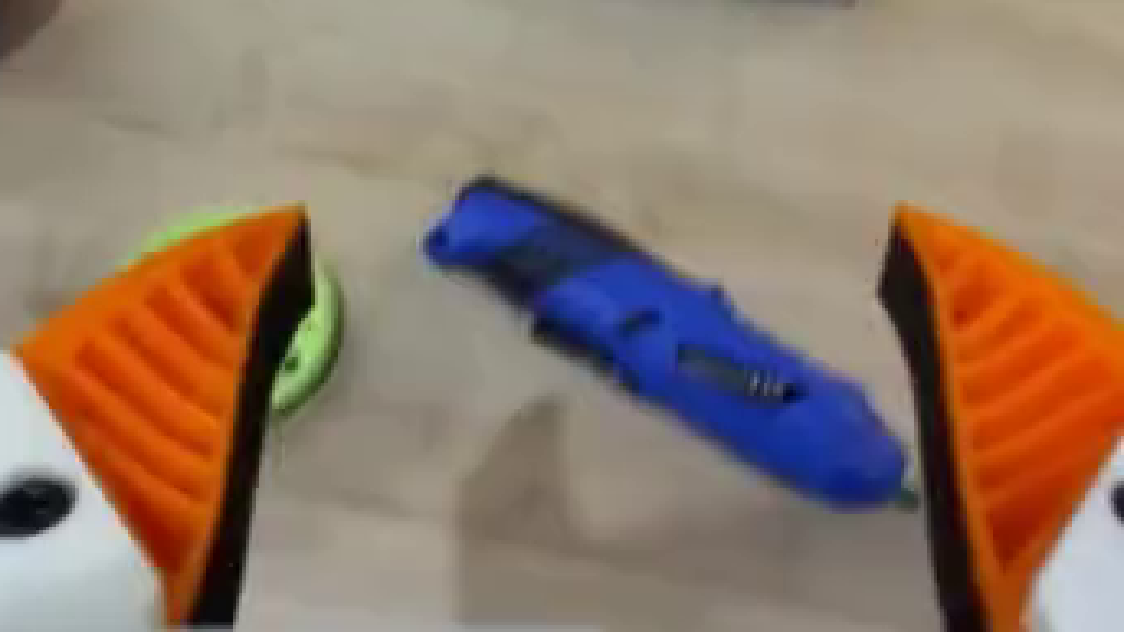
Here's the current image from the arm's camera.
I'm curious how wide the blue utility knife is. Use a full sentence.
To grasp the blue utility knife, the gripper must open about 2.1 inches.

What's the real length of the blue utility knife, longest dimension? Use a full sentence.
Measured end to end, the blue utility knife is approximately 7.9 inches.

